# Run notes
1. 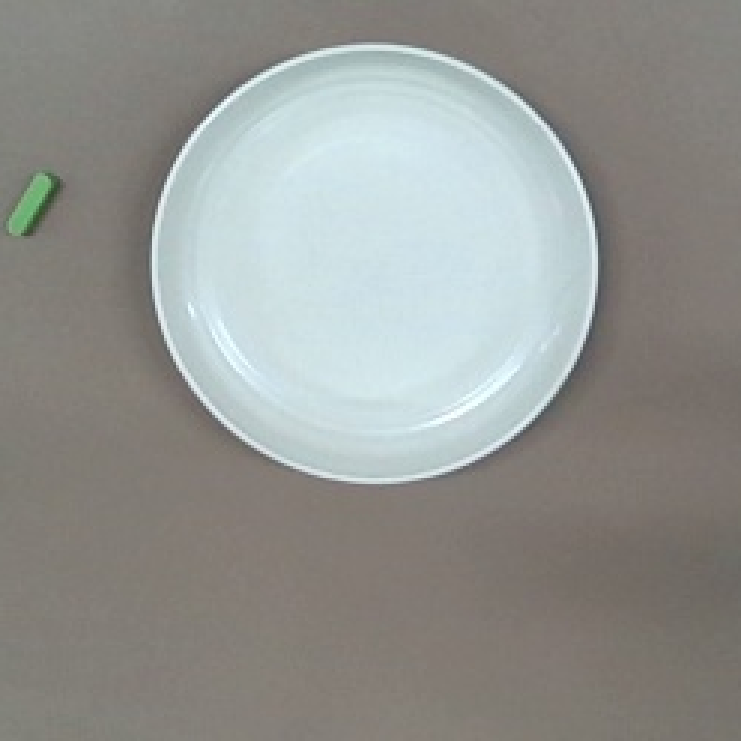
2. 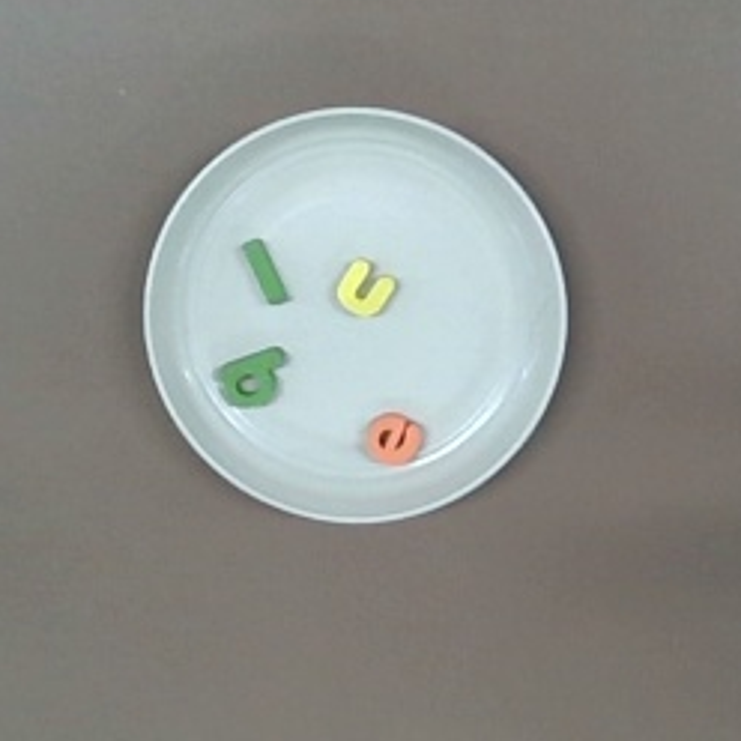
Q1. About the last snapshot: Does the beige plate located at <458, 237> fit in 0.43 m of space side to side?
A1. yes

